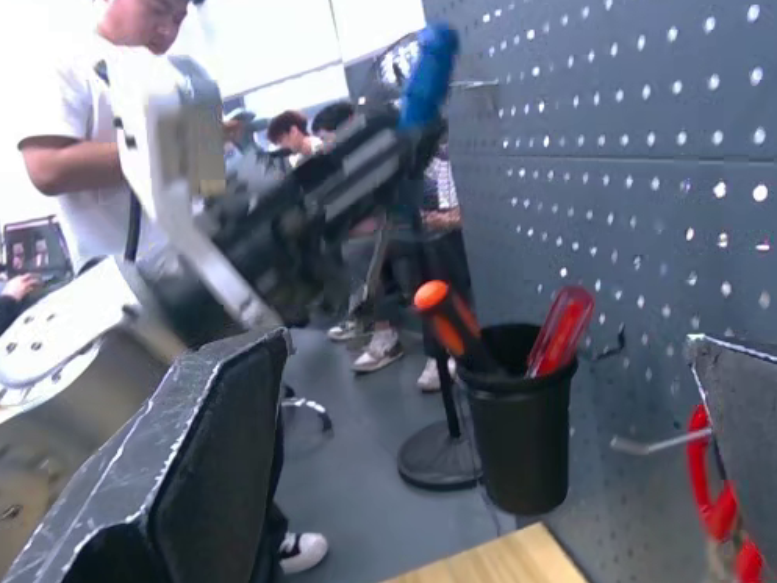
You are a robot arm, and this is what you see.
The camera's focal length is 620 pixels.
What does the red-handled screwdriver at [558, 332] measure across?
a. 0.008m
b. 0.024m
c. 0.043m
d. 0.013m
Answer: b
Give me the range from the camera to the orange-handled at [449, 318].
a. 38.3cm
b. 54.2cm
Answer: a
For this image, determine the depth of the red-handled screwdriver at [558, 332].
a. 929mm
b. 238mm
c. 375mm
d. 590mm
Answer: c
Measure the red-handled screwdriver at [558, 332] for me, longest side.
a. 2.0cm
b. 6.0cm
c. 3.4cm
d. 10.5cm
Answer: b
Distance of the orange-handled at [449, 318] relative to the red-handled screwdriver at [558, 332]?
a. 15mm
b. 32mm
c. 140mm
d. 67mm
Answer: d
